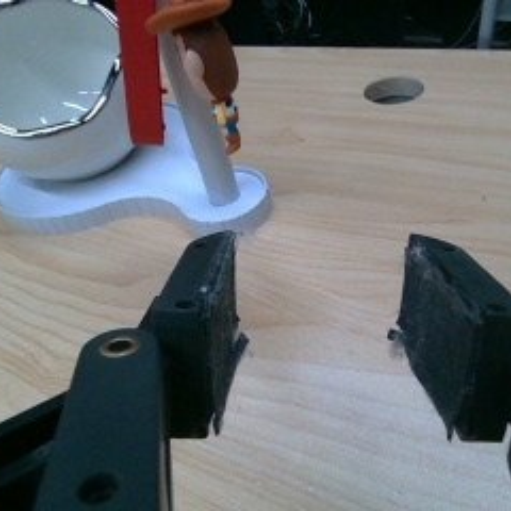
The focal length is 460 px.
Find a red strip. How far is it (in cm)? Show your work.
Location: (141, 69)
Edges: (123, 73), (157, 70)
Size in the image = sqrt((157 - 123)**2 + (73 - 70)**2) = 34 px
Actual size ~ 1.6 cm
Depth = focal length * actual size / size in the image = 460 * 1.6 / 34 = 21.6 cm
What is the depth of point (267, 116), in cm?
39.4
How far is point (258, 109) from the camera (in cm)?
40.5
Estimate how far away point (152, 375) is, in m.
0.06
